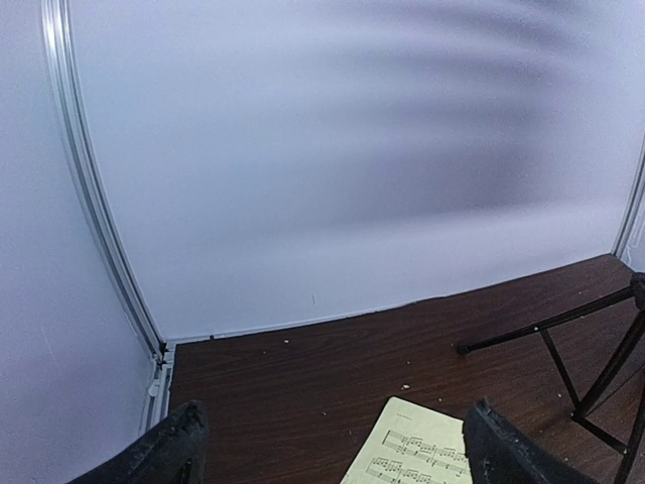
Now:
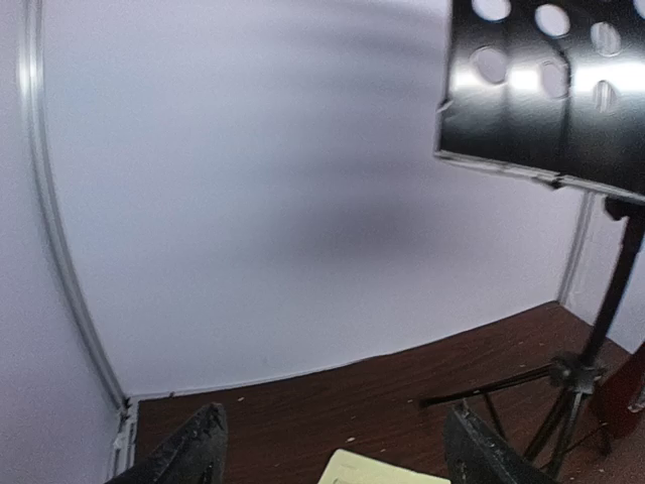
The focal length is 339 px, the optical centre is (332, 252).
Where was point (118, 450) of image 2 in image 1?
[153, 397]
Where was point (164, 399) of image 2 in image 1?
[204, 342]
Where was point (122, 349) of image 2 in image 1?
[159, 289]
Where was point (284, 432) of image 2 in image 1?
[334, 377]
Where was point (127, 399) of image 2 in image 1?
[164, 343]
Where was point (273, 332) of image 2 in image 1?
[324, 268]
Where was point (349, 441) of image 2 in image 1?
[404, 388]
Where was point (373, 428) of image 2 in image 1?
[430, 374]
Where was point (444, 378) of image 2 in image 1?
[503, 324]
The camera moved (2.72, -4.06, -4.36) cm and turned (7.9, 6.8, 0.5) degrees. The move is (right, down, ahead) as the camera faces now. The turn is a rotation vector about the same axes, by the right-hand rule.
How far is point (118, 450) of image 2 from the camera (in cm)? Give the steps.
Same point in image 1: (153, 397)
Lens distortion: too large to triangulate
Estimated depth ≈ 44.9 cm
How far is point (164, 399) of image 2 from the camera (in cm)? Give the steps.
Same point in image 1: (204, 342)
Lens distortion: too large to triangulate
Estimated depth ≈ 54.5 cm
